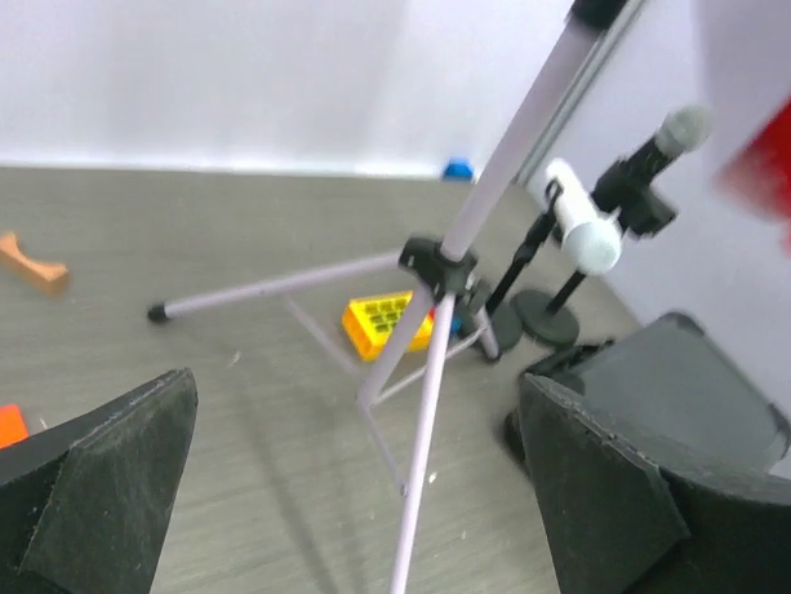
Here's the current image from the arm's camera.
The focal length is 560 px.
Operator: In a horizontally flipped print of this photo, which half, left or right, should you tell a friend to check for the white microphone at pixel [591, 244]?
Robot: left
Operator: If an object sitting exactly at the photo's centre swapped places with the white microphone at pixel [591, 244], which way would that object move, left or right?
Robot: right
